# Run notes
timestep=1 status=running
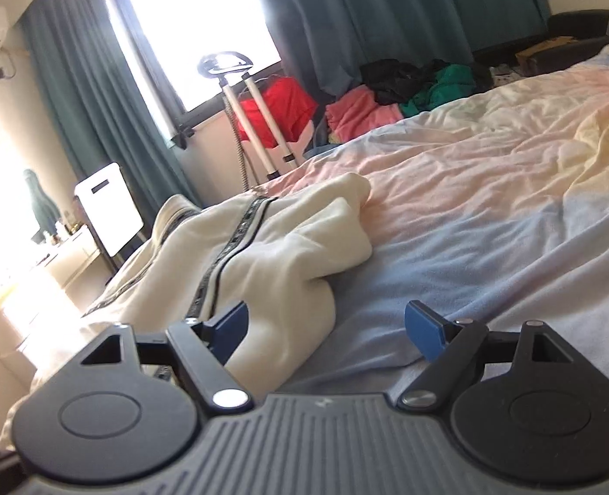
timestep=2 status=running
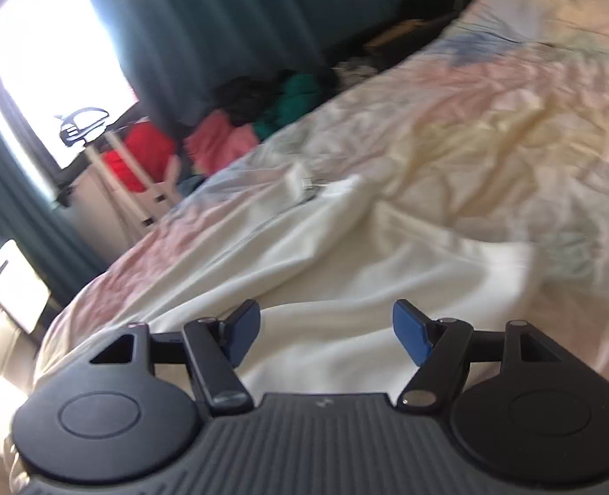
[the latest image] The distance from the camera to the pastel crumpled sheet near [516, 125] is 0.36 m.
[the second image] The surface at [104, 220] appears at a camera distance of 1.60 m.
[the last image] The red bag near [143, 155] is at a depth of 1.21 m.
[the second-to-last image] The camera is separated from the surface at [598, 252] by 0.17 m.
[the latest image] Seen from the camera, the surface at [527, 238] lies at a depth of 0.26 m.
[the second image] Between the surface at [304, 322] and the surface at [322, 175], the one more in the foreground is the surface at [304, 322].
